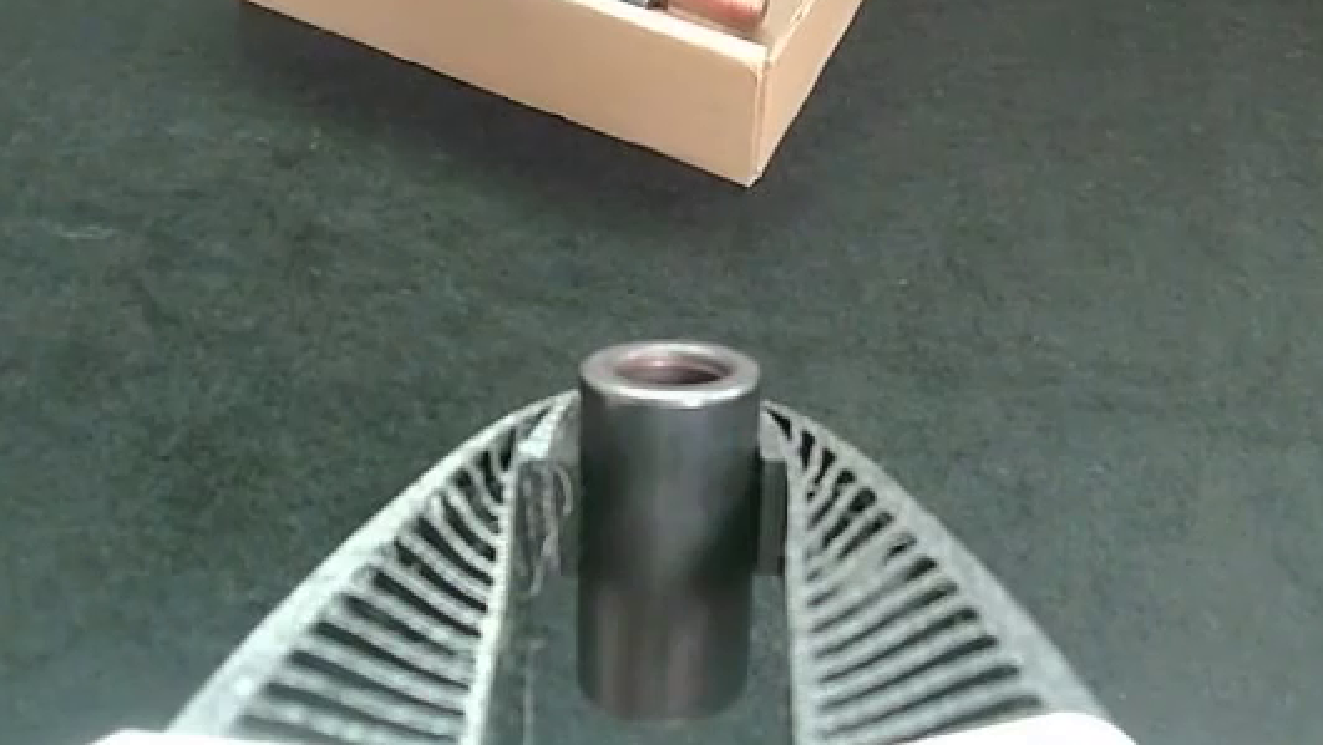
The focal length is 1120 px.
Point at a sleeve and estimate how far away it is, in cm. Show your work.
Pixel: (663, 569)
Edges: (681, 342), (681, 718)
Size in the image = 718 - 342 = 376 px
True size ≈ 4.0 cm
Distance = focal length × true size / size in the image = 1120 × 4.0 / 376 = 11.9 cm
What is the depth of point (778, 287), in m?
0.259
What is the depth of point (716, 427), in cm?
11.5
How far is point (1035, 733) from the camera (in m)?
0.081
